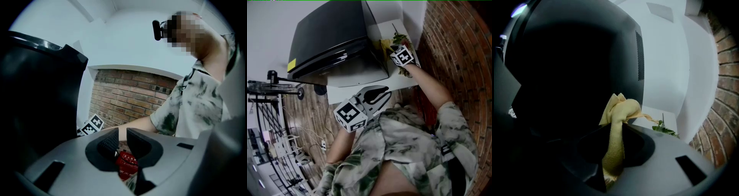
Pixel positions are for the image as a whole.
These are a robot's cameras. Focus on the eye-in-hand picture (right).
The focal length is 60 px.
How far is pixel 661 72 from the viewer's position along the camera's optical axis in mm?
357

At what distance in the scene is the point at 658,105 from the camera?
42.7 centimetres

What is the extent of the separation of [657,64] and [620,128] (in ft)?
1.644

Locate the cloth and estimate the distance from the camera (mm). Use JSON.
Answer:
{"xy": [618, 113], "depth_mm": 100}

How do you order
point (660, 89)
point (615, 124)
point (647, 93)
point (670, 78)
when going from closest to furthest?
point (615, 124), point (670, 78), point (660, 89), point (647, 93)

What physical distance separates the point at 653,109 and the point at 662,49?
469mm

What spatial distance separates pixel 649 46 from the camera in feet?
1.114

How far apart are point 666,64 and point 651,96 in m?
0.281

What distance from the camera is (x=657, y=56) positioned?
1.104ft

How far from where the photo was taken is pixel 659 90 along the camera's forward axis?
0.405 m

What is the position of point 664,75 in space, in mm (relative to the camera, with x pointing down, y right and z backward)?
(-158, 353, -349)

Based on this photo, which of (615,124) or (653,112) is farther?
(653,112)

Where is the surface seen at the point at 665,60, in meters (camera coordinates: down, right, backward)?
(-0.262, 0.349, -0.308)

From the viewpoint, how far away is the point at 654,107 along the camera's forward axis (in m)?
0.450

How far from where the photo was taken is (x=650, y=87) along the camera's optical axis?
0.450 metres

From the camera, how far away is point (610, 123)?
9.7cm

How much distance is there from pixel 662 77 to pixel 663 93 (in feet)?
0.422
